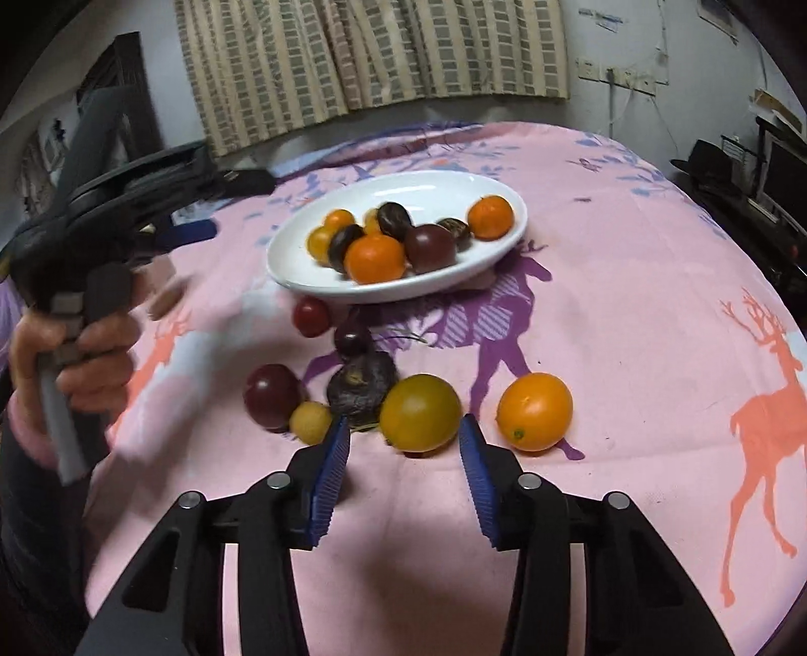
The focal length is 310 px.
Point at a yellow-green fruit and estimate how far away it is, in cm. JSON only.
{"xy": [420, 420], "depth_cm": 13.9}
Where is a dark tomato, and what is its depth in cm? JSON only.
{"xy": [430, 248], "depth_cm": 21.8}
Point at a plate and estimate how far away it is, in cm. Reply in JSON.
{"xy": [454, 184], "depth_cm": 33.5}
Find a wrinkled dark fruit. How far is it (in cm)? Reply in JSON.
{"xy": [361, 386], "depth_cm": 16.6}
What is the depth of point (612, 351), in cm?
17.0
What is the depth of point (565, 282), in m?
0.220
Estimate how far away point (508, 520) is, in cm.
6.8
